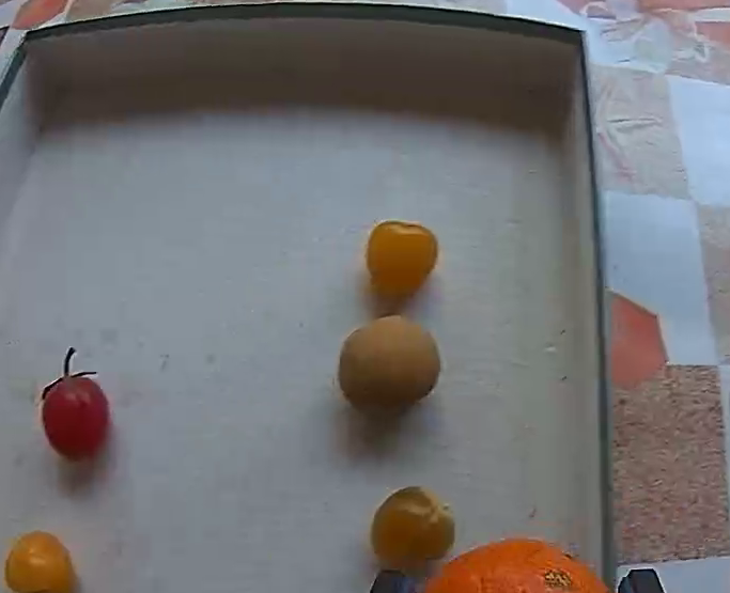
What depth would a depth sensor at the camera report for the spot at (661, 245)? 21.2 cm
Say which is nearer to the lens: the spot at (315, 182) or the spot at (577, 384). the spot at (577, 384)
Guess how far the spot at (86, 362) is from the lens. 20.0 cm
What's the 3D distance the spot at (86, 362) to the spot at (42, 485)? 4.1 cm
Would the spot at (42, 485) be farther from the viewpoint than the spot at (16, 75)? no
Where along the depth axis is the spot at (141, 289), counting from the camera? 20.8 cm
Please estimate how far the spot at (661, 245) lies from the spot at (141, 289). 17.5 cm
